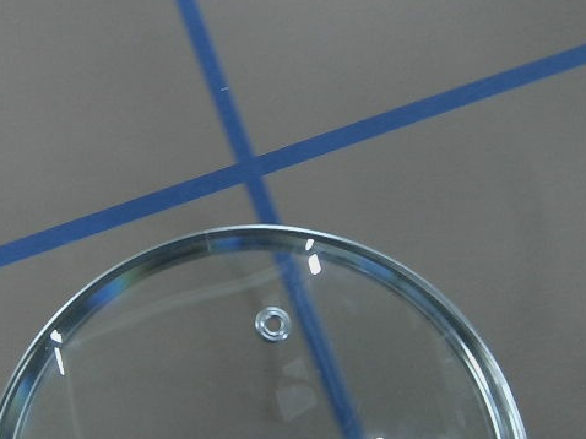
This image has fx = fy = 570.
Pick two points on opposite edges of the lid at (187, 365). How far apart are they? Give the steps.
Physical size ≈ 16.8 cm
Edge pixels: (19, 365), (497, 365)
Size in the image = 497 - 19 = 478 px
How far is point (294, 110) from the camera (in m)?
0.281
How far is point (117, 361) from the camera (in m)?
0.255
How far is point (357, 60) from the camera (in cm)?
28.4
